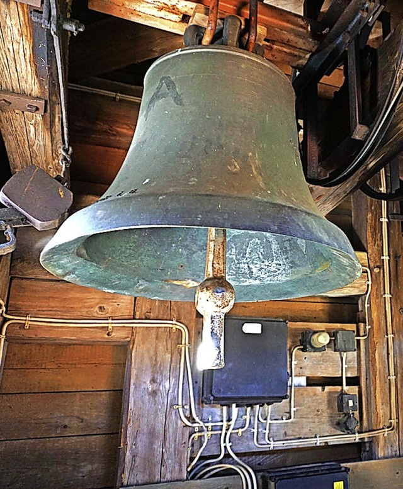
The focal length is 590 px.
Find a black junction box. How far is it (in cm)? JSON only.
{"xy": [250, 364], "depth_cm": 276.9}
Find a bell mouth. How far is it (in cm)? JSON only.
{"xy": [184, 243], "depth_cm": 198.2}
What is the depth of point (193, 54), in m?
1.73
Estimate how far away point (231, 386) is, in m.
2.71
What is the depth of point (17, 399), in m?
2.68
